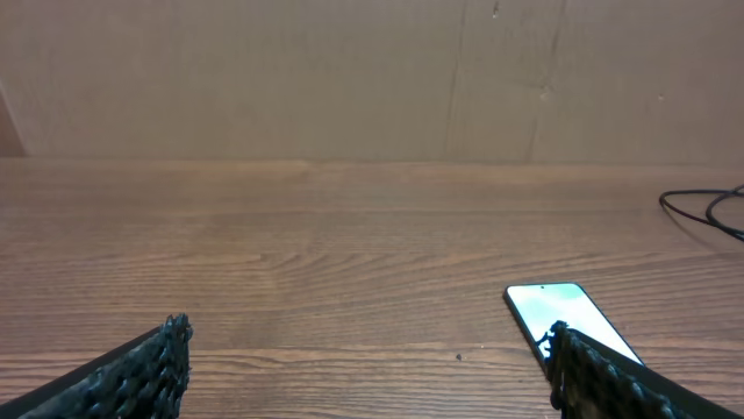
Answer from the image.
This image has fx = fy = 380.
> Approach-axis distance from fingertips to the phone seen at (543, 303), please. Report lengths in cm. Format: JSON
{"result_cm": 19.6}
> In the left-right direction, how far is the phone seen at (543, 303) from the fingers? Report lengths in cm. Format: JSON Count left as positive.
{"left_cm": -15.3}
